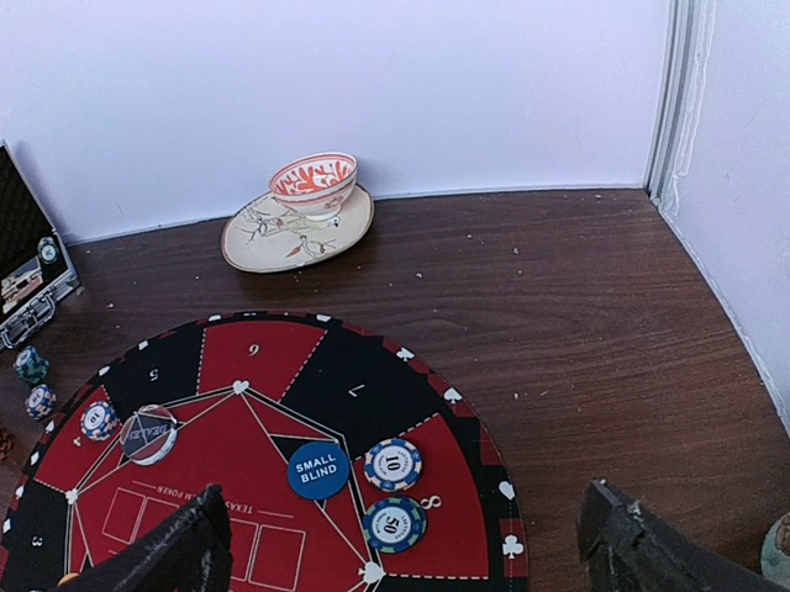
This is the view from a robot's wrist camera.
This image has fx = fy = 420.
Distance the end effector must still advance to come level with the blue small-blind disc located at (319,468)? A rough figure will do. 0.15 meters
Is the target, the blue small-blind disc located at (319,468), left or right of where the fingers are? left
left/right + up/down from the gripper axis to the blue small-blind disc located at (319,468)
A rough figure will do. 0.06 meters left; 0.15 meters down
